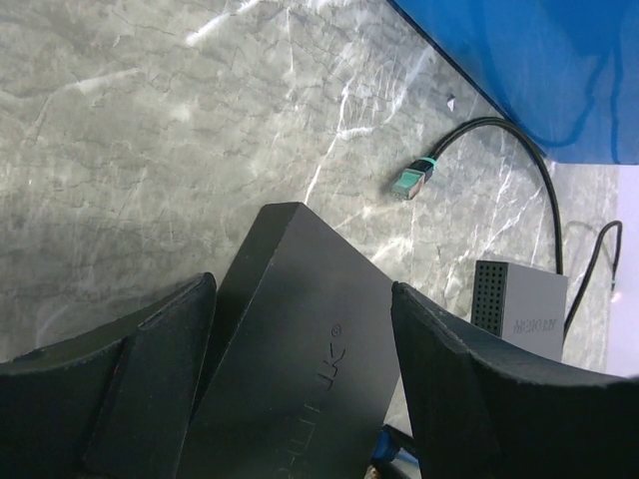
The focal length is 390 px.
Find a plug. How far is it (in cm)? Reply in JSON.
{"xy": [417, 174], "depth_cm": 22.1}
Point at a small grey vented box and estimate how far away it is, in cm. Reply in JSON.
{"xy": [517, 299], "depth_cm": 30.8}
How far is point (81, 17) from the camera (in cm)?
12.1
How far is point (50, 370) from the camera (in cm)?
6.2
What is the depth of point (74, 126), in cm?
12.1
